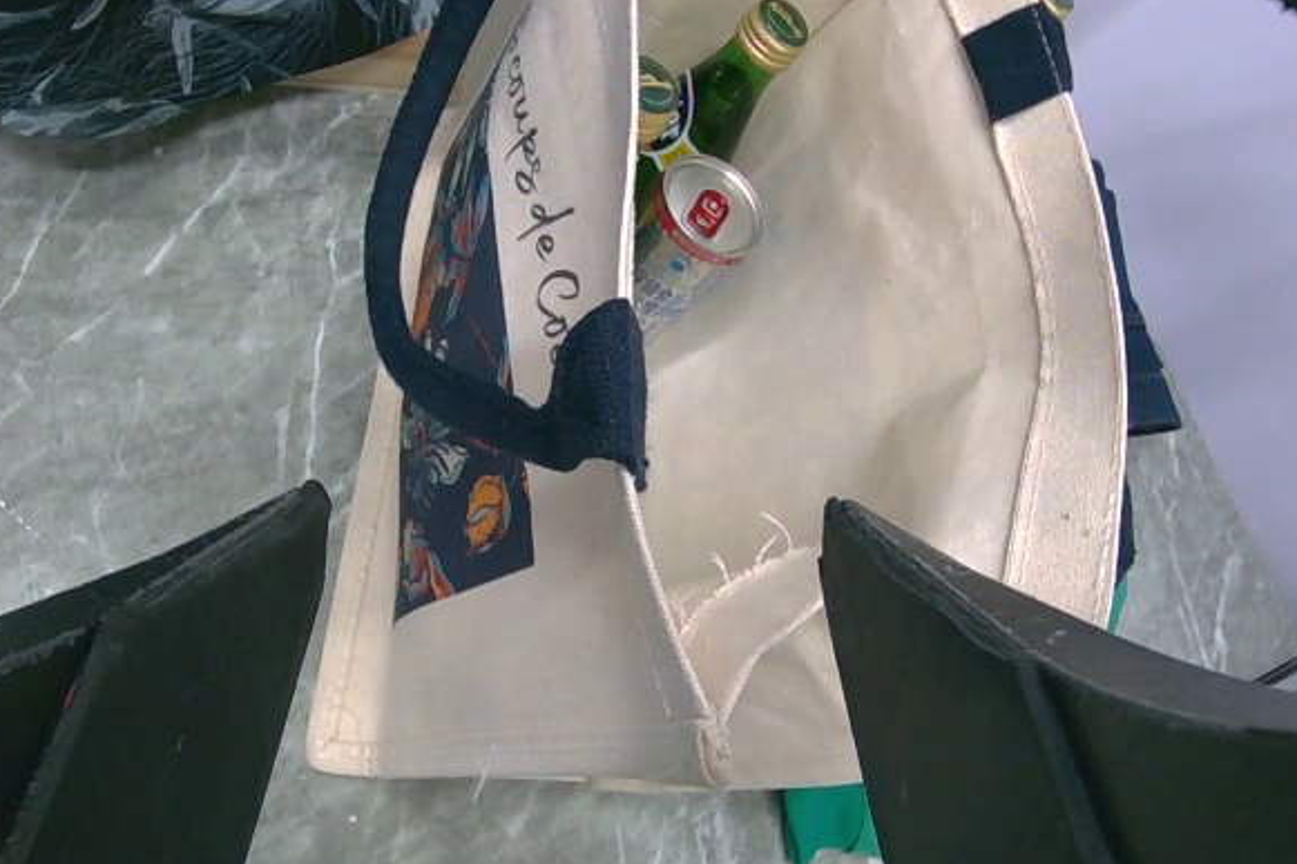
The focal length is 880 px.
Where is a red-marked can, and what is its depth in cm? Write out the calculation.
Pixel: (702, 224)
Opposite edges: (647, 205), (717, 280)
Size in the image = √((717 − 647)² + (280 − 205)²) = 103 px
True size ≈ 4.5 cm
Depth = focal length × true size / size in the image = 880 × 4.5 / 103 = 38.4 cm
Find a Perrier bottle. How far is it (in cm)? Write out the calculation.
Pixel: (722, 90)
Opposite edges: (679, 82), (747, 127)
Size in the image = √((747 − 679)² + (127 − 82)²) = 82 px
True size ≈ 3.6 cm
Depth = focal length × true size / size in the image = 880 × 3.6 / 82 = 38.6 cm
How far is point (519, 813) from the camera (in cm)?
37.8
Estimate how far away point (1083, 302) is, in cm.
28.6
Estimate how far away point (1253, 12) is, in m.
0.715
